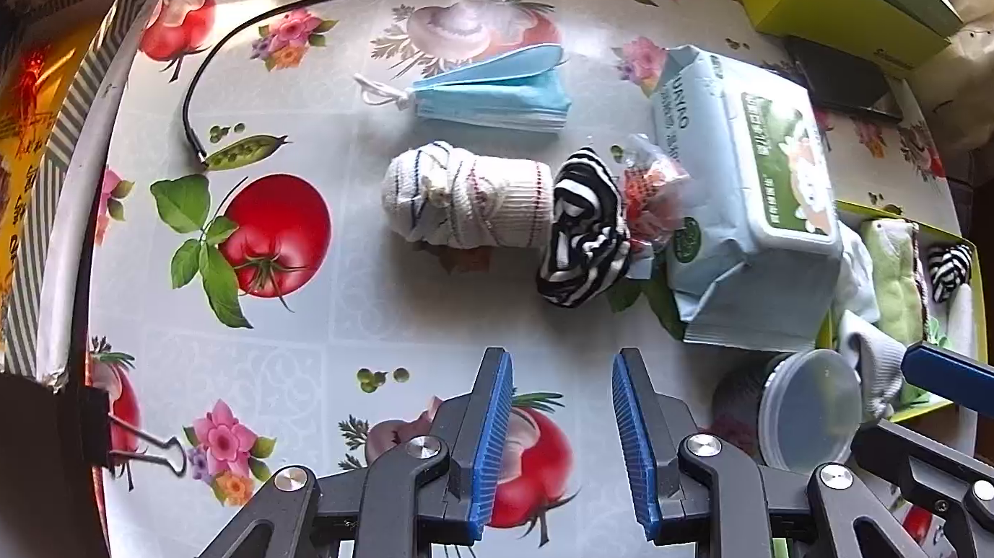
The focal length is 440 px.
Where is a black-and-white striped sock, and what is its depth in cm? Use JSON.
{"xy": [585, 238], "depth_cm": 20.6}
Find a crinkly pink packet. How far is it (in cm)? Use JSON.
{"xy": [652, 197], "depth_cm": 21.4}
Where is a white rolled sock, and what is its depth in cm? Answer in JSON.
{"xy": [465, 197], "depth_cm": 18.9}
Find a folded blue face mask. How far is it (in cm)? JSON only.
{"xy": [493, 93], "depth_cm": 22.2}
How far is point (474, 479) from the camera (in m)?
0.07
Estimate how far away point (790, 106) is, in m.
0.23
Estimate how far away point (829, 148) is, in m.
0.32
